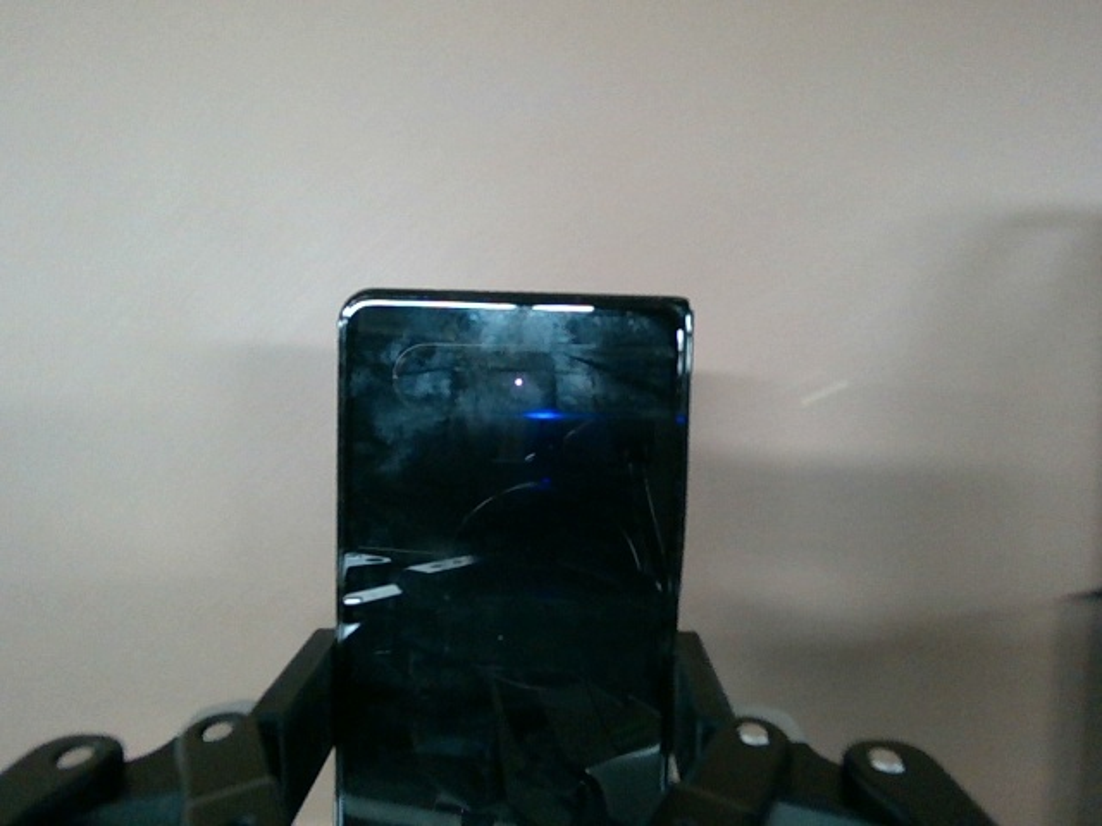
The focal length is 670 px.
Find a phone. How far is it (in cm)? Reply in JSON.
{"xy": [513, 429], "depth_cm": 14.1}
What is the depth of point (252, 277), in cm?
22.3
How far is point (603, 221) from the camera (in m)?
0.23
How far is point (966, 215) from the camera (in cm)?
22.8
